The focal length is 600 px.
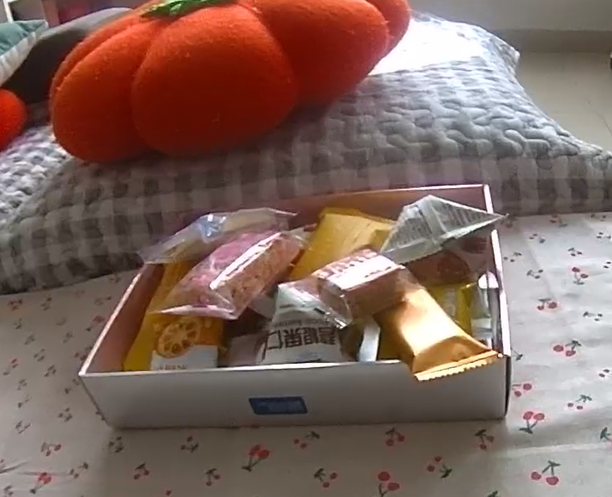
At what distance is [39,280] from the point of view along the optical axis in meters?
0.547

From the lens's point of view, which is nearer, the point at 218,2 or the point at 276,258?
the point at 276,258

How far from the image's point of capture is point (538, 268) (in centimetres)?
41.7

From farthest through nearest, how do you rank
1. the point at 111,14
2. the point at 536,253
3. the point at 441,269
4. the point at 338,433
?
the point at 111,14, the point at 536,253, the point at 441,269, the point at 338,433

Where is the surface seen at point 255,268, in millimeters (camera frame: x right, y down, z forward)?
(-31, 12, 373)

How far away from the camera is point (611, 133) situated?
1.418m

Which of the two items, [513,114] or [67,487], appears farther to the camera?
[513,114]

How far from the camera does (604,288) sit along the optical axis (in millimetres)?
382

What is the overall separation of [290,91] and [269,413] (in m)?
0.275

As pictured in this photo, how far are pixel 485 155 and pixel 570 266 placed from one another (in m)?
0.127

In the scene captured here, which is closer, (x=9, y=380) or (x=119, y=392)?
(x=119, y=392)

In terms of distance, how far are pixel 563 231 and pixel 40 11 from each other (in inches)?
74.47

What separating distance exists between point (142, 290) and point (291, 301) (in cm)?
14.6

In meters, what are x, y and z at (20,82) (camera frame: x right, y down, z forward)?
(-0.477, -0.291, 0.899)

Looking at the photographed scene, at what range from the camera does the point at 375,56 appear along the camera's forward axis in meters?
0.530

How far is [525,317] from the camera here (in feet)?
1.231

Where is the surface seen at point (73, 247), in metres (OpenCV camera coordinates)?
(-0.218, -0.009, 0.538)

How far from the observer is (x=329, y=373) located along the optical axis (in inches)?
12.06

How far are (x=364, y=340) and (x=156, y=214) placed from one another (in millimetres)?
280

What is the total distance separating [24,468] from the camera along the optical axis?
1.180ft

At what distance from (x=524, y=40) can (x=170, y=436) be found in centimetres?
221.0

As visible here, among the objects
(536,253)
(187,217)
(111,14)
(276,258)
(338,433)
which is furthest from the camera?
(111,14)

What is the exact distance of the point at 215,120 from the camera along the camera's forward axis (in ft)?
1.593
